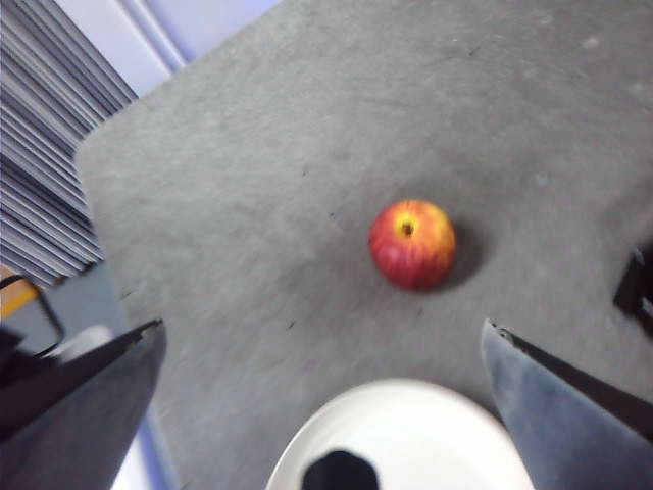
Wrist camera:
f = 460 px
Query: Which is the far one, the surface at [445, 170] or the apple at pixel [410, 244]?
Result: The surface at [445, 170].
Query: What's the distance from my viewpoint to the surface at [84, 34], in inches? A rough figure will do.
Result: 46 in.
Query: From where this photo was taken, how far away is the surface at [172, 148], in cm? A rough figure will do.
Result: 62 cm.
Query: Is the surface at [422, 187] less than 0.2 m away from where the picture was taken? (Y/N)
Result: N.
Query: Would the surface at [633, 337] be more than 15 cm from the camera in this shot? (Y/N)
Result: Y.
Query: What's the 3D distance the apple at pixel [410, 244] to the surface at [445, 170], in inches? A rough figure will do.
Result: 5 in.
